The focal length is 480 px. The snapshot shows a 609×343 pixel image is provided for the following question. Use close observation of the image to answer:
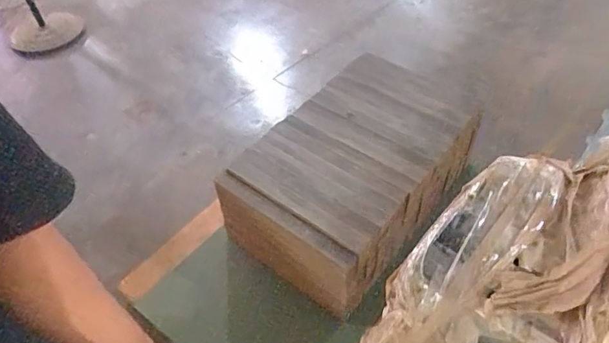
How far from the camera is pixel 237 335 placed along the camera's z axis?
160.9 cm

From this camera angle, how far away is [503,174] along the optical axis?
433 millimetres

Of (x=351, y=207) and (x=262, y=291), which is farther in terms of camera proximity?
(x=262, y=291)

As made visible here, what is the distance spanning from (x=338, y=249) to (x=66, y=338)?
93.6cm

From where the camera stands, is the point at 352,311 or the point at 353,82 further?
the point at 353,82

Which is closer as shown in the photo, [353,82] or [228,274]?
[228,274]

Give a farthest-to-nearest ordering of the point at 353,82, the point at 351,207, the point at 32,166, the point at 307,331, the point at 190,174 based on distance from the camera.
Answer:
the point at 190,174
the point at 353,82
the point at 307,331
the point at 351,207
the point at 32,166

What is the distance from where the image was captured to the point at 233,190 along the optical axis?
4.786 feet

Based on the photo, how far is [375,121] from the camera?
164.4cm

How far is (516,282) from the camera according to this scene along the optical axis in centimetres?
35.9

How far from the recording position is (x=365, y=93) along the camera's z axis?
72.30 inches

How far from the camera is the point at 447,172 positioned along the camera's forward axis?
1.423m

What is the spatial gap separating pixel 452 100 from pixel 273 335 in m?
1.045

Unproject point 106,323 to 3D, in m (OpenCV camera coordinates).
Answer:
(-0.188, 0.144, 0.458)

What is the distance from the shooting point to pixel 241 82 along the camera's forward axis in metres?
2.689

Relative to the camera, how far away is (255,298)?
5.331ft

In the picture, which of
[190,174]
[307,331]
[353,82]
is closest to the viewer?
[307,331]

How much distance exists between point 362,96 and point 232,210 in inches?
25.92

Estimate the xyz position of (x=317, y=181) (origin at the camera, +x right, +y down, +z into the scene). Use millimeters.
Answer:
(40, 31, 1453)

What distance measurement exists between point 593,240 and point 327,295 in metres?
1.216

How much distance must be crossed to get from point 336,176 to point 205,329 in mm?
695

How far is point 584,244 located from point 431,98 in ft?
4.628

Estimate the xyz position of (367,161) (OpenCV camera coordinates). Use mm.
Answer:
(201, -33, 1507)
